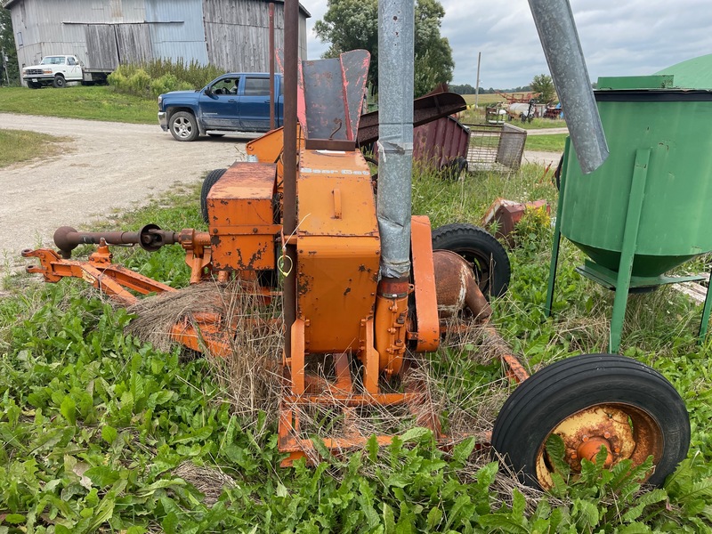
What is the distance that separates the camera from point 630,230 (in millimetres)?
3115

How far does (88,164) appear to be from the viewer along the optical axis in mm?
10172

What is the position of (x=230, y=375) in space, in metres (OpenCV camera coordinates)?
(-0.70, 0.61, 2.86)

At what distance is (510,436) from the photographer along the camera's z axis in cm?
218

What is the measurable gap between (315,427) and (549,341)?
208 centimetres

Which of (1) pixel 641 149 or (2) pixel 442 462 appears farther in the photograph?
(1) pixel 641 149

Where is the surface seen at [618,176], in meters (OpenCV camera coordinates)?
(1.62, -0.56, 3.14)

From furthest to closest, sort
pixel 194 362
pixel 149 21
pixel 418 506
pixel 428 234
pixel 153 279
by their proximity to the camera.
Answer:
pixel 149 21, pixel 153 279, pixel 194 362, pixel 428 234, pixel 418 506

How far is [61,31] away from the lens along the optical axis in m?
26.9

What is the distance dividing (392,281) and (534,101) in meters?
34.9

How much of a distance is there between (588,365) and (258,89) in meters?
12.7

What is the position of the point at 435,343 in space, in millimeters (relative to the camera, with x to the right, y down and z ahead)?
(392, 379, 2506)

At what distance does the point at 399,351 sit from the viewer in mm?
2480

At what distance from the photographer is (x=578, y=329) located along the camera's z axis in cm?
373

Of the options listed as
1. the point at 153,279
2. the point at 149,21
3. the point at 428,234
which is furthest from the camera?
the point at 149,21

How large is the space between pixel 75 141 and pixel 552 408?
44.8 feet

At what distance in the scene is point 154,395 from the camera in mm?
2758

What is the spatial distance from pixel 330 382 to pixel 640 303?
2.77m

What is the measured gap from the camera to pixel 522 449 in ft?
7.20

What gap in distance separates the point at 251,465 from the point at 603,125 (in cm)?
283

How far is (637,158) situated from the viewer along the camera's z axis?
3.03 metres

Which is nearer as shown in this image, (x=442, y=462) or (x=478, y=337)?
(x=442, y=462)

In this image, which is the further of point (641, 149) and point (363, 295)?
point (641, 149)
